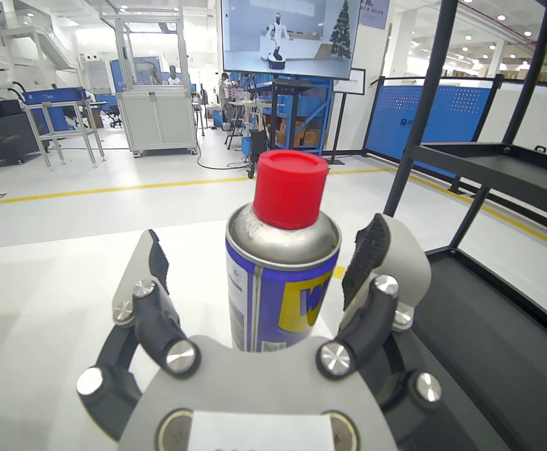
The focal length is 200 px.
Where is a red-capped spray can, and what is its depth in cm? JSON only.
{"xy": [282, 256], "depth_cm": 9.3}
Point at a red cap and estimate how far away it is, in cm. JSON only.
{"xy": [290, 192], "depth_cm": 8.9}
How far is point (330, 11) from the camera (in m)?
2.00
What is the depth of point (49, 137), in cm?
252.5
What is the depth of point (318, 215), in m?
0.10
